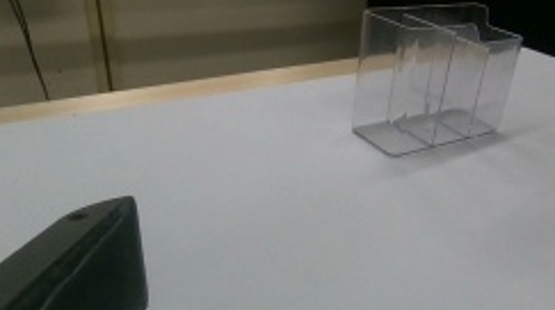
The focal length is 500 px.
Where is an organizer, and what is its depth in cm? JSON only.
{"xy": [439, 58], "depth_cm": 35.8}
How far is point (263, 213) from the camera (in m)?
0.309
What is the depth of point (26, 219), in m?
0.284
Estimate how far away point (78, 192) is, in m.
0.312
